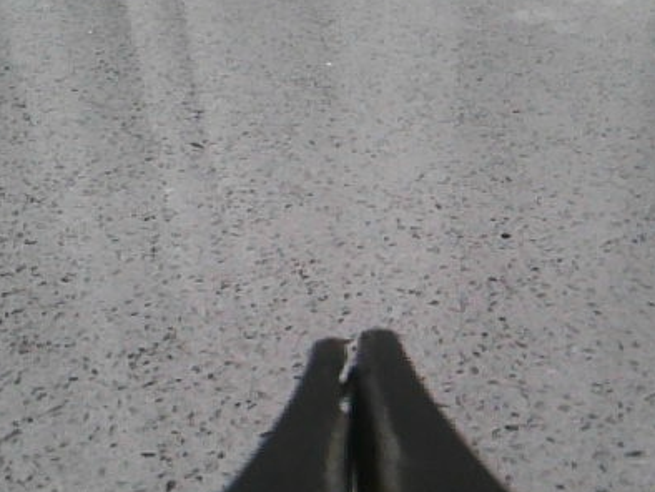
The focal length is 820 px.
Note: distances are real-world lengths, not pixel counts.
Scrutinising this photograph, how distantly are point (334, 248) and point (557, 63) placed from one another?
18.9cm

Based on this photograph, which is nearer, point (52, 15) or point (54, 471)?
point (54, 471)

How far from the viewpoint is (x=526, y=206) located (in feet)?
0.934

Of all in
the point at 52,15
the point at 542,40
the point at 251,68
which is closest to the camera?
the point at 251,68

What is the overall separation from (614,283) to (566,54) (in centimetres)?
18.7

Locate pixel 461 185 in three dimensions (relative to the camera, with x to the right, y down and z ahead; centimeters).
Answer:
(4.9, -2.2, 29.6)

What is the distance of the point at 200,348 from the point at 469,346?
0.074 meters

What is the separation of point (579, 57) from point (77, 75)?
242mm

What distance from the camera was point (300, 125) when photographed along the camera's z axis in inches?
13.25

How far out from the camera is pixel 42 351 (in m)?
0.227

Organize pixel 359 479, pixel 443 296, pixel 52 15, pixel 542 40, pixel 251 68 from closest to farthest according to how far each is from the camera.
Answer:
pixel 359 479 → pixel 443 296 → pixel 251 68 → pixel 542 40 → pixel 52 15

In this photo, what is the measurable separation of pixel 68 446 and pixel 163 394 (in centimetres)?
2.5

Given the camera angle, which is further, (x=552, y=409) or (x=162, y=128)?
(x=162, y=128)

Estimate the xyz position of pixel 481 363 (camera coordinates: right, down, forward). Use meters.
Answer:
(0.041, 0.031, 0.222)

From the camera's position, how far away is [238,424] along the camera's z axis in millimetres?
205

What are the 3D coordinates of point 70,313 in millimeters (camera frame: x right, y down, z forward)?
(-73, 19, 239)

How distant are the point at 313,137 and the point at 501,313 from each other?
0.406ft

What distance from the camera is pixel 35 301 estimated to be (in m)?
0.244

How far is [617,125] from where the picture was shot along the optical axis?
336 millimetres

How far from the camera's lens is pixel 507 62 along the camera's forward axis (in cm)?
39.2

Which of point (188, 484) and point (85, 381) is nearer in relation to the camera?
point (188, 484)

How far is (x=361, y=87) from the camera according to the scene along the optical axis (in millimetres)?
368

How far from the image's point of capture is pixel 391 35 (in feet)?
1.384
